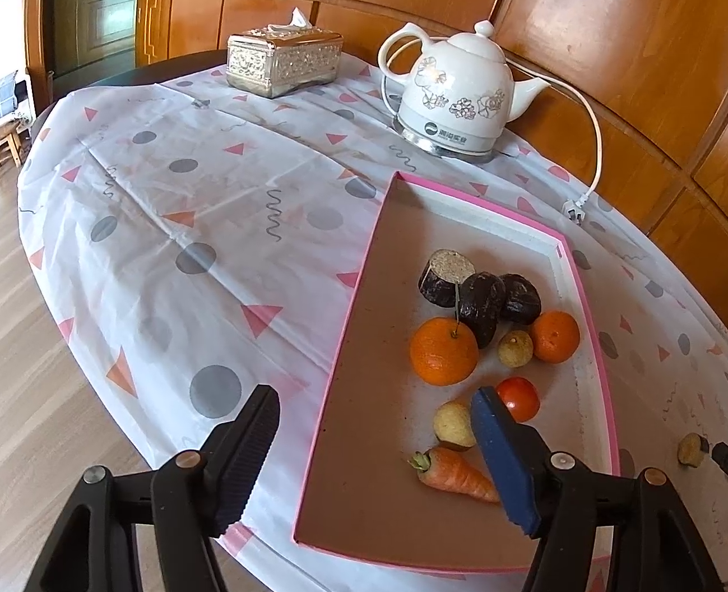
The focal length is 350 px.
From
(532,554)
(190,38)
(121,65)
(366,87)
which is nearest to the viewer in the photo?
(532,554)

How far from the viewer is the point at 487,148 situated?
42.9 cm

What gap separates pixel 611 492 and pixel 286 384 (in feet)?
0.537

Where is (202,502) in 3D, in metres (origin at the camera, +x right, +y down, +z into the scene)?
(-0.037, 0.046, 0.061)

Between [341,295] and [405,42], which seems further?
[405,42]

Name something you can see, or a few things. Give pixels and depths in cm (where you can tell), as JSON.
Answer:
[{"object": "white kettle", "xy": [454, 97], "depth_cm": 36.0}, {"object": "carrot", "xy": [454, 475], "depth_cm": 14.9}, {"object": "silver tissue box", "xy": [284, 55], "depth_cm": 40.7}, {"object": "pink-rimmed tray", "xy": [352, 325]}, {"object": "tomato", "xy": [516, 399], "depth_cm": 18.2}, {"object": "cut dark chunk", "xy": [446, 276], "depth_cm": 22.9}]

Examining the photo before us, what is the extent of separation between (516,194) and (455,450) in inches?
12.20

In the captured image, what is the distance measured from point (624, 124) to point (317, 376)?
1.797ft

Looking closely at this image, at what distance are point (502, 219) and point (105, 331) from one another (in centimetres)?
35.4

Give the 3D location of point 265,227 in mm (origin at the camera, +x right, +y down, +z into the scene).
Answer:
(-78, -54, 262)

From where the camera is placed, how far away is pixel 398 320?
22.8cm

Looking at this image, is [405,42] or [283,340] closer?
[283,340]

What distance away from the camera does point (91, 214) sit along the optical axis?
230mm

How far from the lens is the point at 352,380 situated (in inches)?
7.56

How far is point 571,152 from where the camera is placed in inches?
17.34

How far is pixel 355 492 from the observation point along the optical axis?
6.01 inches

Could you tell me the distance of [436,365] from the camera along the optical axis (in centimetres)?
18.4

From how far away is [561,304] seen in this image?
0.912ft
